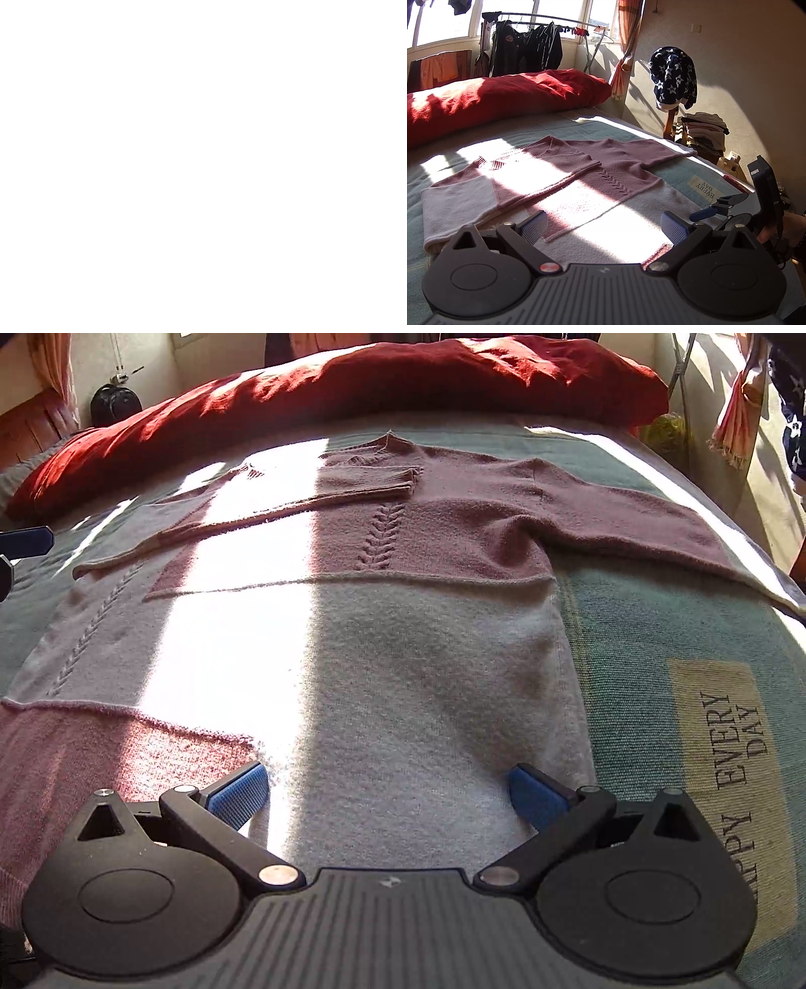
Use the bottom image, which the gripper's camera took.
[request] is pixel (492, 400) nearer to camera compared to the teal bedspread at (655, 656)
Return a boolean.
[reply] False
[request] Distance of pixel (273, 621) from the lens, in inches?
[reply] That's 7.8 inches.
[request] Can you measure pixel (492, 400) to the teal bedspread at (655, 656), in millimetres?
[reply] Roughly 591 millimetres in a straight line.
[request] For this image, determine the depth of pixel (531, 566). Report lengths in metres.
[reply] The camera is 0.203 metres from pixel (531, 566).
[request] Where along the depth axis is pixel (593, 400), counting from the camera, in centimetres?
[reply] Roughly 47.5 centimetres.
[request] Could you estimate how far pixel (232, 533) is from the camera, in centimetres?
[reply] Maybe 27.2 centimetres.
